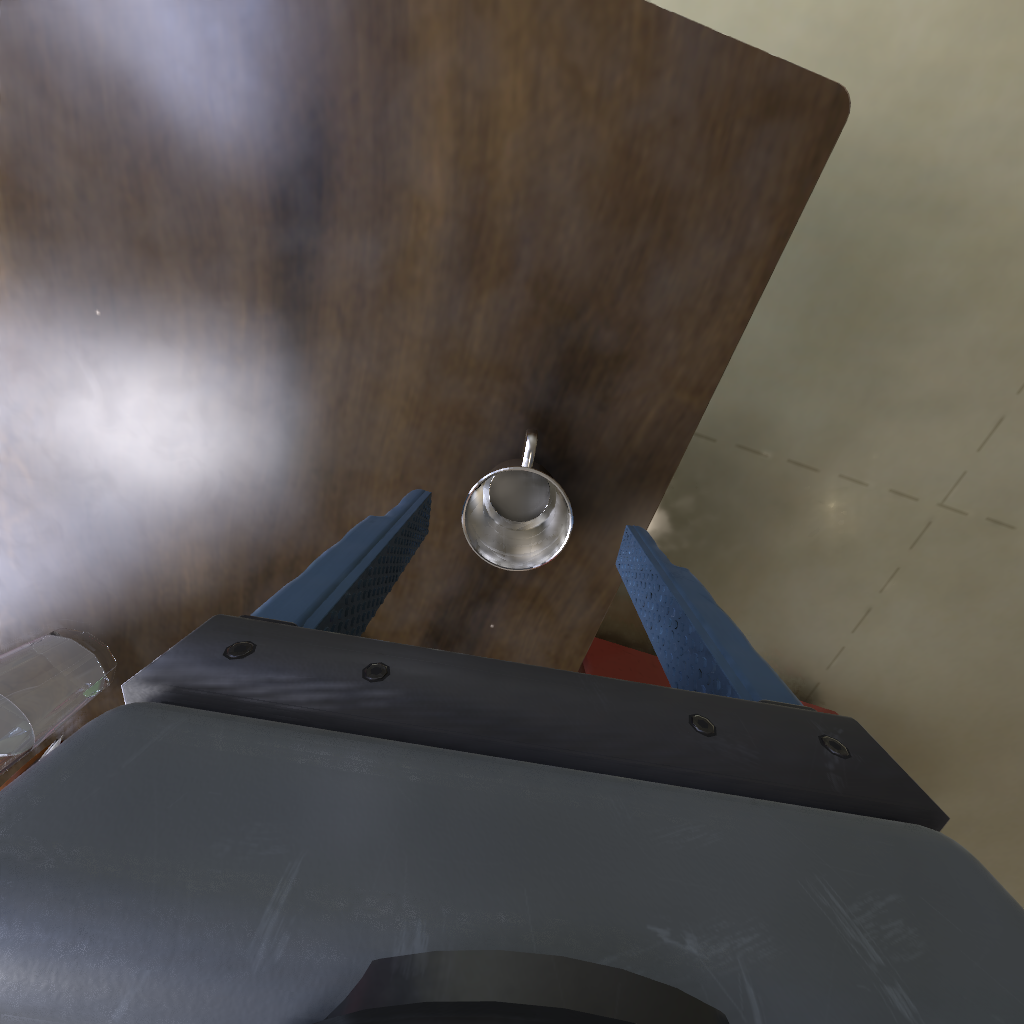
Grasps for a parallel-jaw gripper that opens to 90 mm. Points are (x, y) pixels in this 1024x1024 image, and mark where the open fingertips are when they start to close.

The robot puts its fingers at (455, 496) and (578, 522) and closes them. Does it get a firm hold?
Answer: Yes

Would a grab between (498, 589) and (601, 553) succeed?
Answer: No

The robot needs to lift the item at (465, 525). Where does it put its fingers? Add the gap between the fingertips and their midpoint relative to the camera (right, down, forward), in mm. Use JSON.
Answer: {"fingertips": [[452, 497], [585, 509]], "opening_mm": 83, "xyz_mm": [4, -5, 242]}

